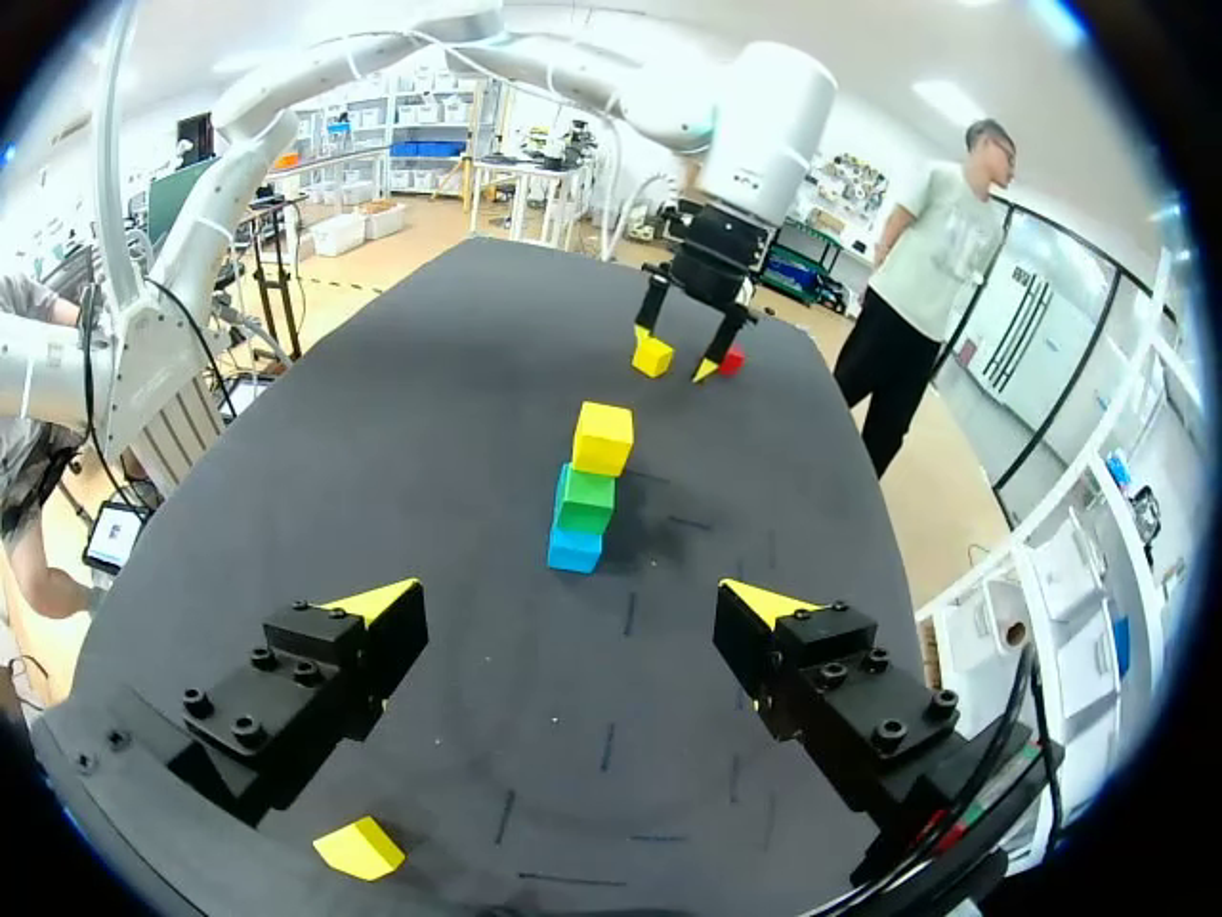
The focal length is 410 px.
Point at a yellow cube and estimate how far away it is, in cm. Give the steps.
Pixel: (604, 428)
Edges: (598, 472), (609, 406)
Apparent span = sqrt((609 - 598)^2 + (472 - 406)^2) = 67 px
Physical span ≈ 4.0 cm
Distance from the camera = focal length * physical span / apparent span = 410 * 4.0 / 67 = 24.5 cm
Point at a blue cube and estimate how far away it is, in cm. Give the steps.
Pixel: (575, 553)
Edges: (549, 546), (598, 556)
Apparent span = sqrt((598 - 549)^2 + (556 - 546)^2) = 50 px
Physical span ≈ 3.1 cm
Distance from the camera = focal length * physical span / apparent span = 410 * 3.1 / 50 = 25.4 cm
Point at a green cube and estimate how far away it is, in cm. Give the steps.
Pixel: (583, 495)
Edges: (581, 531), (589, 473)
Apparent span = sqrt((589 - 581)^2 + (531 - 473)^2) = 59 px
Physical span ≈ 3.6 cm
Distance from the camera = focal length * physical span / apparent span = 410 * 3.6 / 59 = 25.0 cm
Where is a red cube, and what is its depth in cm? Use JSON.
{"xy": [739, 358], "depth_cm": 46.5}
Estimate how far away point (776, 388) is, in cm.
48.1
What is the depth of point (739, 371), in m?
0.491
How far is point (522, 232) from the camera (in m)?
2.668
